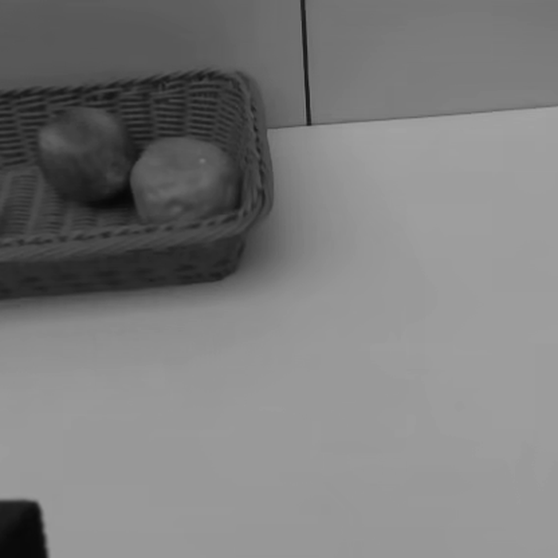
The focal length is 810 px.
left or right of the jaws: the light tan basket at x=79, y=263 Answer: left
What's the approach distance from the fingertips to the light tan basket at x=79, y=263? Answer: 382 millimeters
